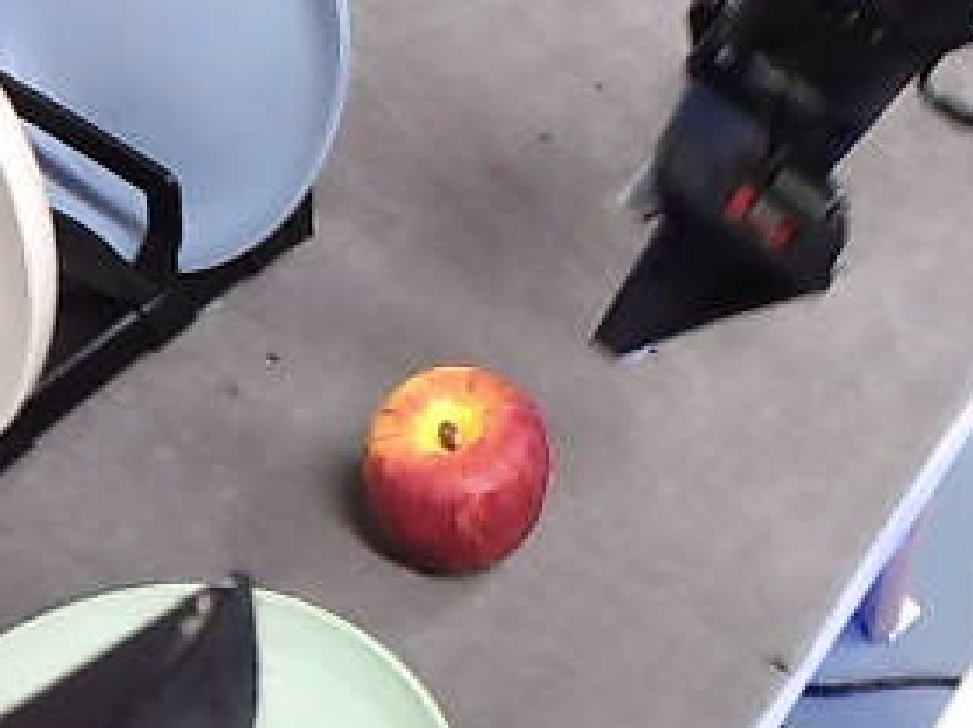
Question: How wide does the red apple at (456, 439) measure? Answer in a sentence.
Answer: From the image, the width of the red apple at (456, 439) is estimated at 0.067 metres.

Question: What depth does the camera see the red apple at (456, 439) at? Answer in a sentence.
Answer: From the lens, the red apple at (456, 439) is about 0.579 metres away.

